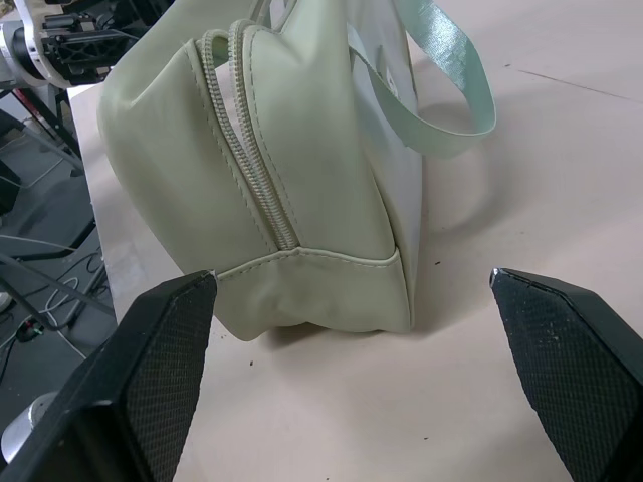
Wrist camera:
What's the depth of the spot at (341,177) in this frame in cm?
It's 13.4 cm away.
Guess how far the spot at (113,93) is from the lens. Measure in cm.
12.9 cm from the camera.
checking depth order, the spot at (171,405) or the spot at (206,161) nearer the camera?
The spot at (171,405), by the look of it.
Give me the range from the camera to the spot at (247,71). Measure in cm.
That's 12.5 cm.
